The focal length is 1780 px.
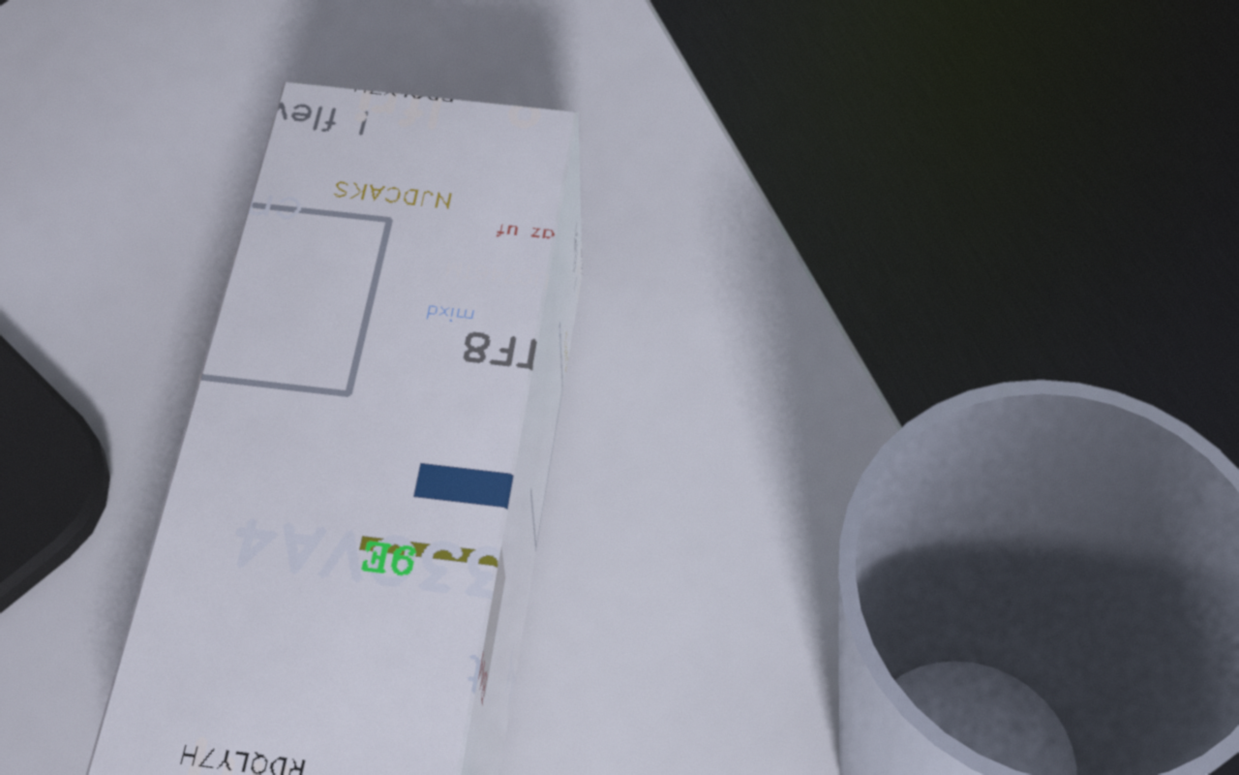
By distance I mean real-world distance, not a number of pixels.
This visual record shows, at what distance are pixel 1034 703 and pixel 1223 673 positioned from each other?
8.6 cm

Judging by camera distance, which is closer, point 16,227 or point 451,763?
point 451,763

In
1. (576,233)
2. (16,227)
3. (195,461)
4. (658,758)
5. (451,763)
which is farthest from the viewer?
(16,227)

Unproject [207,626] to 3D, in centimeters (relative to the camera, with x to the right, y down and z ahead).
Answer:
(-8.2, 4.7, 35.4)

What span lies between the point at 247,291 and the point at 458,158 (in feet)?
0.191

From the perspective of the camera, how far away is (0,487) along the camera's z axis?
0.437m

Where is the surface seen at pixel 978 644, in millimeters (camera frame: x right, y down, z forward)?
(83, 60, 414)

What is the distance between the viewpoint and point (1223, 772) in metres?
1.065

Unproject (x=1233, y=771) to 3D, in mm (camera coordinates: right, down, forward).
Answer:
(367, 229, 1065)

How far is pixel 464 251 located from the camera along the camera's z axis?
1.312 feet

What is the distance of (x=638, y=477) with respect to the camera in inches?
17.73

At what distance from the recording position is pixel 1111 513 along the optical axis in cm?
35.9

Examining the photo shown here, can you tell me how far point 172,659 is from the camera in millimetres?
351

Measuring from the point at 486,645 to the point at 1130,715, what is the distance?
13.9 centimetres

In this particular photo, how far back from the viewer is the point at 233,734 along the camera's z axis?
1.126 ft

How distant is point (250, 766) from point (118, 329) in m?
0.170

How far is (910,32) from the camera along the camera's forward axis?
1.354 m

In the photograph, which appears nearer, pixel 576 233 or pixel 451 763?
pixel 451 763

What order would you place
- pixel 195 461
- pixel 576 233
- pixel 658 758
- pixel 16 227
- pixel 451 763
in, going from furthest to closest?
pixel 16 227 > pixel 576 233 > pixel 658 758 > pixel 195 461 > pixel 451 763

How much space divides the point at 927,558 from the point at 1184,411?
0.870 m

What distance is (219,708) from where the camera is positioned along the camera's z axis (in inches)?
13.62

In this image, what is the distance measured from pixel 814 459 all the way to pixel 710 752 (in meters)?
0.082

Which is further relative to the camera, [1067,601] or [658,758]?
[658,758]
